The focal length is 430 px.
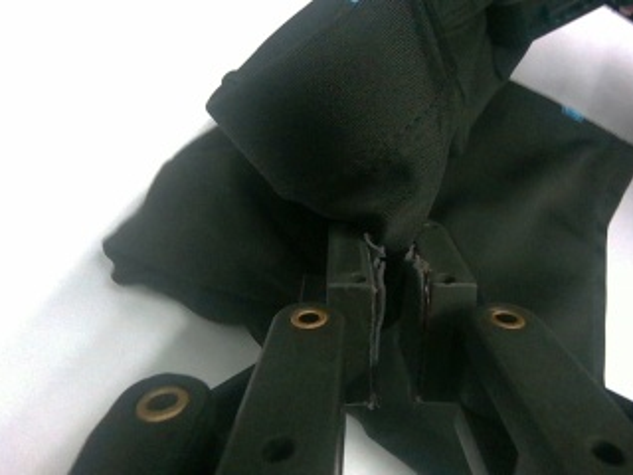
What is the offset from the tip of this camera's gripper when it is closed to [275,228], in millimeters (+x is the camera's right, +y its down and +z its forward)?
(-30, -11, 34)

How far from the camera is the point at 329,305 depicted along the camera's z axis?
7.9cm

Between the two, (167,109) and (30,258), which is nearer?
(30,258)

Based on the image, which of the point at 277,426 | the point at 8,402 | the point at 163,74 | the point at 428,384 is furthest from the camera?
the point at 163,74

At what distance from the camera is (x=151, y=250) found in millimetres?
144

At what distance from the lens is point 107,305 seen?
14.2cm

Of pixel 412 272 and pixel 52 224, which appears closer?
pixel 412 272

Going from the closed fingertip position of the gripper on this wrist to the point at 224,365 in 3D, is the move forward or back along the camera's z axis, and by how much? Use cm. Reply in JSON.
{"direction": "forward", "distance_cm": 2.9}

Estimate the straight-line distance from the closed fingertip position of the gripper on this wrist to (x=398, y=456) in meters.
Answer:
0.065

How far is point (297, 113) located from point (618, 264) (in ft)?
0.638

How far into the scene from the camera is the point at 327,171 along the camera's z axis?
95 mm

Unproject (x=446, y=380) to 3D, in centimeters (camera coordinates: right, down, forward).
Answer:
(2.5, 2.7, 8.0)

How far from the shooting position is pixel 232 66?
0.202 m

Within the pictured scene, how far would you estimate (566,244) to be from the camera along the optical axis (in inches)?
7.76

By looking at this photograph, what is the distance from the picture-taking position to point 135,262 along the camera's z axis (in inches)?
5.84

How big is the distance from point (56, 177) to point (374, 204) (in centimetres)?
12.6

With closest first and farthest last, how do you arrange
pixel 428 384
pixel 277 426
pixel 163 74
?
1. pixel 277 426
2. pixel 428 384
3. pixel 163 74

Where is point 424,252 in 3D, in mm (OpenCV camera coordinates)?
(23, 3, 89)

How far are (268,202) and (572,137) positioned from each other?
18.7 centimetres

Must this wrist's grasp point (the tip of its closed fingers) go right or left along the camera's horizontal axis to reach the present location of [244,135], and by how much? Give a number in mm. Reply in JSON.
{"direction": "left", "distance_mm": 33}

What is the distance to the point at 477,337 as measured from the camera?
6.8 centimetres

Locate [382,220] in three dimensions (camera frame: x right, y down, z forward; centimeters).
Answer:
(1.5, -0.4, 9.5)

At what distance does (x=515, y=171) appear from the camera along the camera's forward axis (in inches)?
8.36

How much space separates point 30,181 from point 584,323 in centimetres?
22.8

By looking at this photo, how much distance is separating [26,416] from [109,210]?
0.225 ft

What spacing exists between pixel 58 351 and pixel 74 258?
0.031 metres

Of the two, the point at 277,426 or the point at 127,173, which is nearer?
the point at 277,426
